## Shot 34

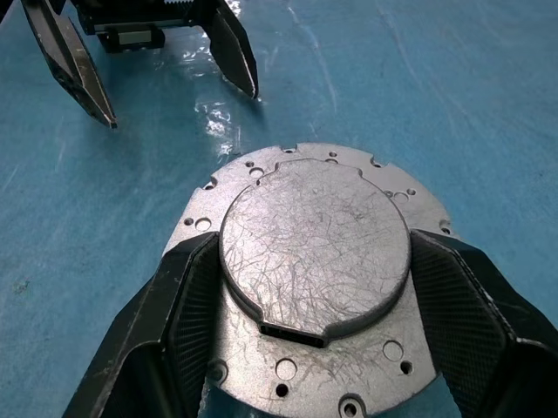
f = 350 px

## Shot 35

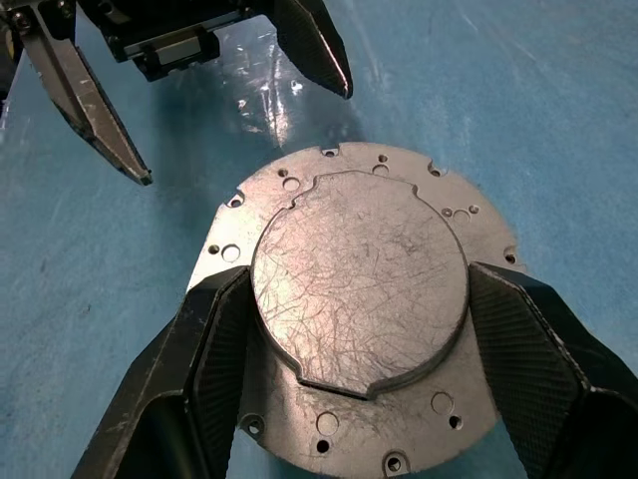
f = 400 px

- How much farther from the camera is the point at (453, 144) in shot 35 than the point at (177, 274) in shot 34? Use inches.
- 3.5 inches
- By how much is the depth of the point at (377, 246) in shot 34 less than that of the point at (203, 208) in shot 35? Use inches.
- 2.8 inches
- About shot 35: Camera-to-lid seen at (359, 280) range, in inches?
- 3.7 inches
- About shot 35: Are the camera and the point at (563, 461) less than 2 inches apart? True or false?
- false
